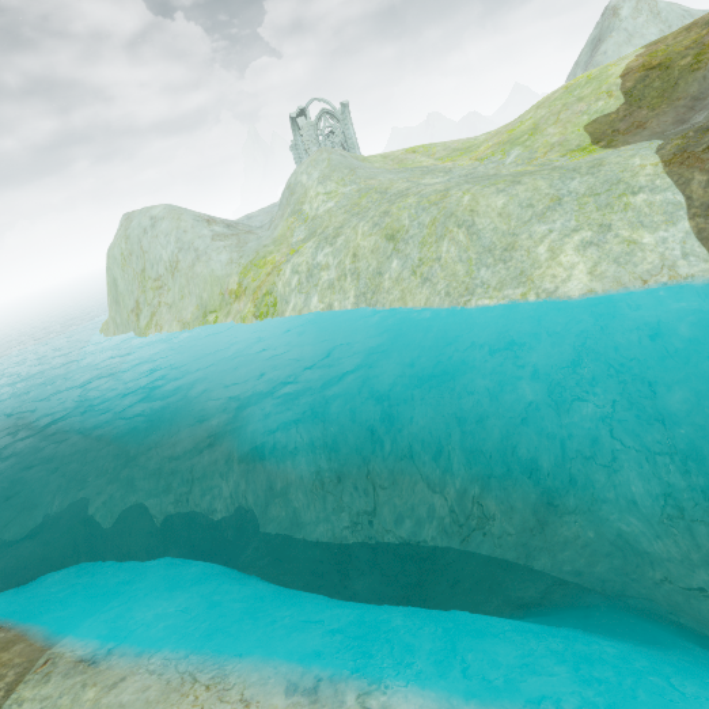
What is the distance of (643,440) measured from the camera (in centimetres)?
1183

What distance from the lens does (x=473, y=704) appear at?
17.2 feet

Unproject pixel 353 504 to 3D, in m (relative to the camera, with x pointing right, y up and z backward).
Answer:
(-0.07, -5.59, -16.47)

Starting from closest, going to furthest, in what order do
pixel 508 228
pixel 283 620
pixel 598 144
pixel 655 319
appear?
pixel 283 620
pixel 655 319
pixel 508 228
pixel 598 144

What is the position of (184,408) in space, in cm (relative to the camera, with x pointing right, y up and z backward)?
(-997, -310, -2482)

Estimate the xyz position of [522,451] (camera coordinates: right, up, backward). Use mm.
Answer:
(4932, -2859, -13336)

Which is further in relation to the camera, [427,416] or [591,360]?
[427,416]

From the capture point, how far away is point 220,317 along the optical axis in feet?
88.6

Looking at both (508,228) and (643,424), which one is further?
(508,228)

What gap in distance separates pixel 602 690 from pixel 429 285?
1453cm

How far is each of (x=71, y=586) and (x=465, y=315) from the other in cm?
1445

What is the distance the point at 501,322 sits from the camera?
1544 centimetres

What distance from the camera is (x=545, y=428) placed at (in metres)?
13.0

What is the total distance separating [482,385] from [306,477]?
7661mm

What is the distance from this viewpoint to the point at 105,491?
76.7ft

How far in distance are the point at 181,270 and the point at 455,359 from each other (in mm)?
21703

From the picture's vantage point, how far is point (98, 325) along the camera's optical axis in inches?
2385

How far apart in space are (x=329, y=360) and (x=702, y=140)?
1558 centimetres

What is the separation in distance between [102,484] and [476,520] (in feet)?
68.7

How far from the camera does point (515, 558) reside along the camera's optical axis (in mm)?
12482

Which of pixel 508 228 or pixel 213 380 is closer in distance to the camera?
pixel 508 228

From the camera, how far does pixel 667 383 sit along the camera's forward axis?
12301mm

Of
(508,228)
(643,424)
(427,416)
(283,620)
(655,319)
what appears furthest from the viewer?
(508,228)
